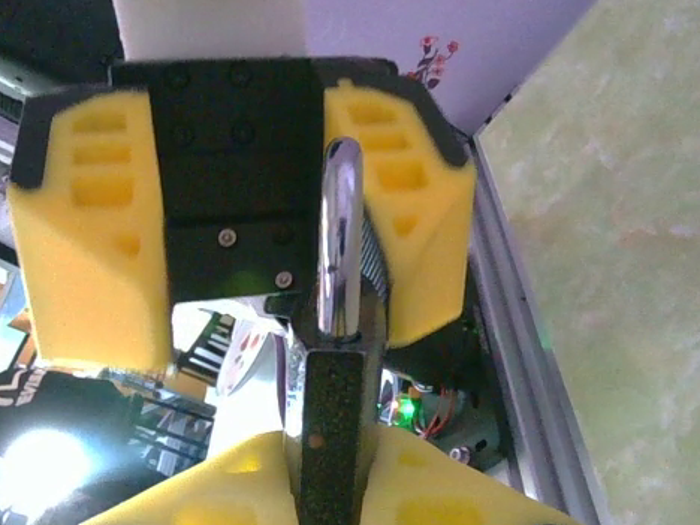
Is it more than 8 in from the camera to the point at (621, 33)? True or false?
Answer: true
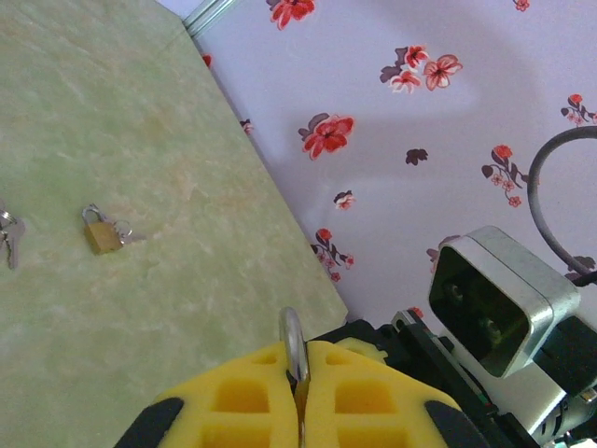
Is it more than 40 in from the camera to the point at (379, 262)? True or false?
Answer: false
